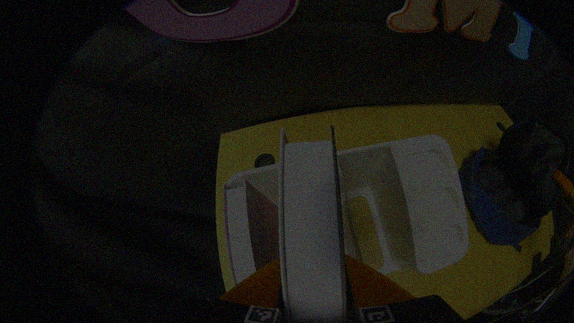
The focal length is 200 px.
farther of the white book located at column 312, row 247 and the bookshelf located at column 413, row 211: The bookshelf
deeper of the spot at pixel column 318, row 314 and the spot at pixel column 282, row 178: The spot at pixel column 282, row 178
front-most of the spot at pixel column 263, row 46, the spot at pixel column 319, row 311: The spot at pixel column 319, row 311
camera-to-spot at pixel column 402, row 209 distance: 9.8 in
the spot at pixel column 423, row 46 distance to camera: 9.6 in
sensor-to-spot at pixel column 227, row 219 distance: 8.1 in
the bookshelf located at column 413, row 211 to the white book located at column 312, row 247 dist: 8.3 in
